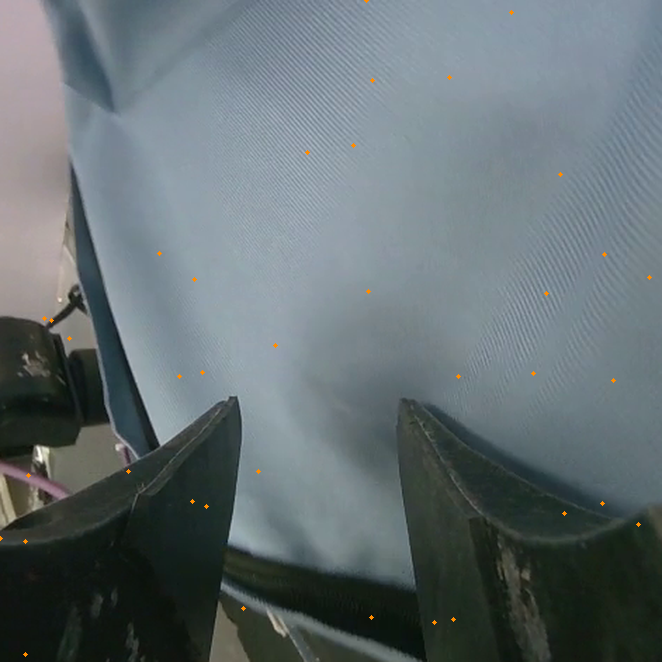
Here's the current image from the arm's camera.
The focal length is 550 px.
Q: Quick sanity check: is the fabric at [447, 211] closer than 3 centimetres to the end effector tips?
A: No.
